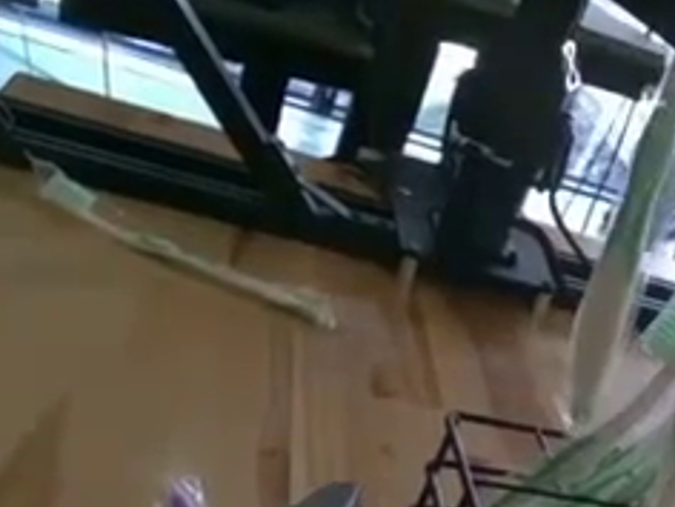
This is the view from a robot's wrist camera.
Prompt: How far from the camera would you say the spot at pixel (227, 170) is in cm?
Response: 69.2 centimeters.

Prompt: Is the camera more than 200 centimeters away from the spot at pixel (393, 73)?
Response: No.

Prompt: Range to the spot at pixel (193, 207) in cm?
Response: 65.9 centimeters.

Prompt: Am I right that the spot at pixel (490, 456) is closer to the camera than the spot at pixel (521, 253), or not?
Response: Yes.

Prompt: If I drew a straight line from the spot at pixel (521, 253) to the spot at pixel (193, 207), how long would it be in cm?
Response: 24.6 centimeters.

Prompt: camera to the spot at pixel (358, 141) distance pls
(Unit: cm)
Response: 102.8 centimeters.

